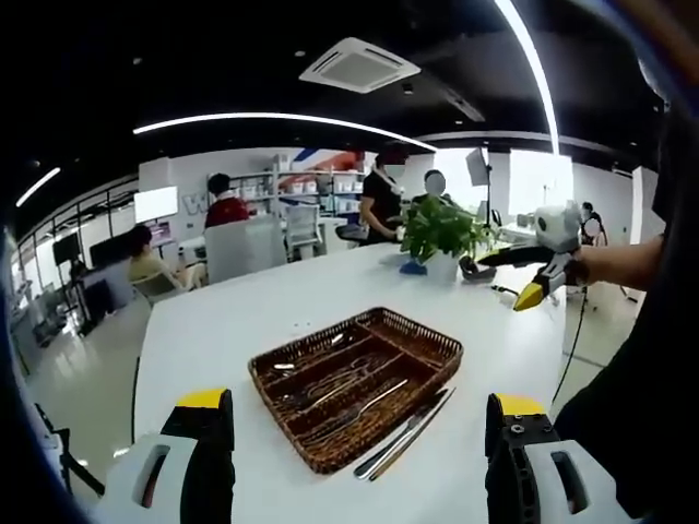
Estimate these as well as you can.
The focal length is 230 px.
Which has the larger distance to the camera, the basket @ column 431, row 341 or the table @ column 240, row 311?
The table.

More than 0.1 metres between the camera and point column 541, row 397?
Yes.

